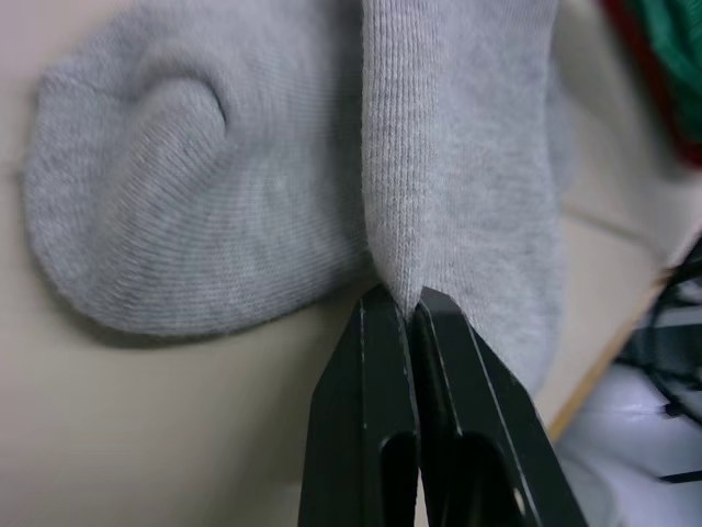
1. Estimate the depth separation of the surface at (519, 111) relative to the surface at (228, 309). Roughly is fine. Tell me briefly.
About 2 inches further away.
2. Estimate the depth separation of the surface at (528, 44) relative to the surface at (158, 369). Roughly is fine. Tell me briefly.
About 3 inches further away.
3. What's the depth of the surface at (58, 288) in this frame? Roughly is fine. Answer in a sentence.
It's about 3 inches away.
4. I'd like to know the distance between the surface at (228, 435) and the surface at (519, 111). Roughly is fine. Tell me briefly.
roughly 5 inches
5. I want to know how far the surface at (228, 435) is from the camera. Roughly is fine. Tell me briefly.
Approximately 3 inches.
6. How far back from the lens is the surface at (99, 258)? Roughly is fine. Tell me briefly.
3 inches from the camera.
